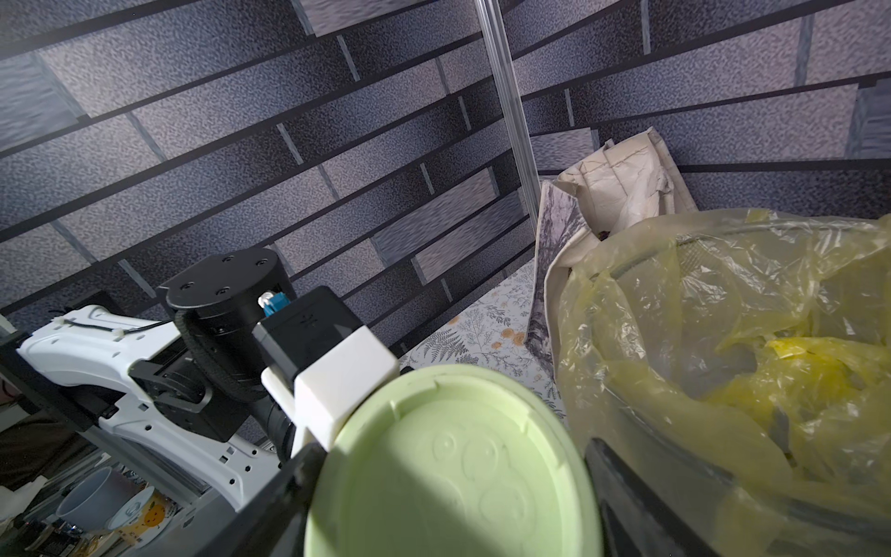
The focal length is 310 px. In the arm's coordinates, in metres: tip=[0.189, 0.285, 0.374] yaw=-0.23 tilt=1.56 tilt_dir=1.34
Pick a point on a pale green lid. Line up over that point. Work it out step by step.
Pale green lid: at (453, 470)
Going straight down, the gripper lands at: (451, 458)
Gap right in the picture ≈ 0.003 m
Gap up in the picture ≈ -0.010 m
Picture right, in the arm's axes = (cos(yaw), sin(yaw)) = (cos(-0.23), sin(-0.23)) = (0.974, -0.228)
Picture up, in the arm's axes = (-sin(yaw), cos(yaw)) = (0.228, 0.974)
Move = gap right × picture right + gap up × picture up = 0.003 × (0.974, -0.228) + (-0.010) × (0.228, 0.974) = (0.001, -0.010) m
New position = tip + move = (0.189, 0.285) + (0.001, -0.010) = (0.190, 0.275) m
Distance to move = √(0.001² + (-0.010)²) = 0.010 m
Lined up already (within 0.02 m)? 0.010 < 0.02, so yes
